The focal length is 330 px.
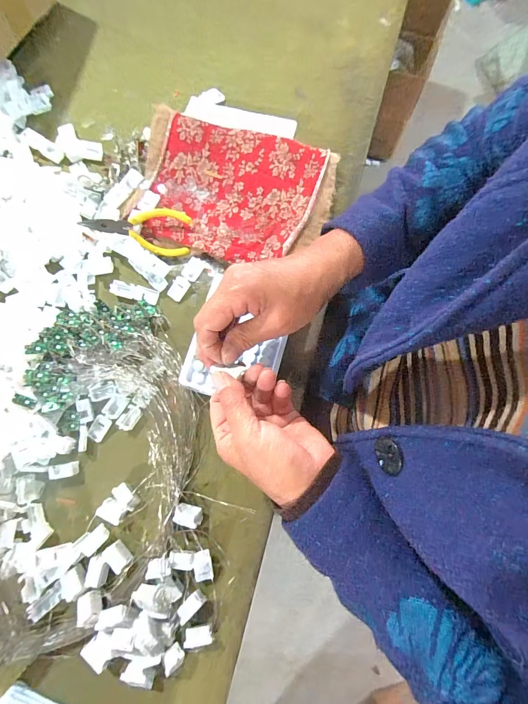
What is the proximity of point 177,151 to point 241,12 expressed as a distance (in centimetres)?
27.3

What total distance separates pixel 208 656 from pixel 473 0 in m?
2.278

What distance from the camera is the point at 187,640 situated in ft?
1.021

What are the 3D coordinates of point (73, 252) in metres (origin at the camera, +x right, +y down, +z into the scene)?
(-0.230, -0.121, 0.404)

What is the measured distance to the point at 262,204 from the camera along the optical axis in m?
0.410

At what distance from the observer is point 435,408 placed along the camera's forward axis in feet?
0.853

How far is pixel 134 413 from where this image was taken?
0.367 metres

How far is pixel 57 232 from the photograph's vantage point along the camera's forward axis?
1.332ft

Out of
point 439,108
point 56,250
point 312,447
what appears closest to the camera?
point 312,447

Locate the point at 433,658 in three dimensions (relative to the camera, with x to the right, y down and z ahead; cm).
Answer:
(10.8, 19.6, 21.4)

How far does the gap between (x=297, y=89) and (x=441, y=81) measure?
1312mm

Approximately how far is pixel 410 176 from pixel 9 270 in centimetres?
44.7

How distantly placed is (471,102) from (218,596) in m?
1.811

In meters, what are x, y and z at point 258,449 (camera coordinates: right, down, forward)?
(-0.004, 0.070, 0.241)

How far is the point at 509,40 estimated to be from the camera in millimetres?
1231

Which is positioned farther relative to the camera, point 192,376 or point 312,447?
point 192,376

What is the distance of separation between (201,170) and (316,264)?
24.3cm

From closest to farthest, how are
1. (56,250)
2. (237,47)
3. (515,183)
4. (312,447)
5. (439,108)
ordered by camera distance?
(515,183) → (312,447) → (56,250) → (237,47) → (439,108)

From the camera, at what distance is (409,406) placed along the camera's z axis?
0.902 ft

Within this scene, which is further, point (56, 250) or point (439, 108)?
point (439, 108)

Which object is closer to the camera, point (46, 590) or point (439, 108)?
point (46, 590)

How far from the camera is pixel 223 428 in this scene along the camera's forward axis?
280mm

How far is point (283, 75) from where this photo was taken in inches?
18.76
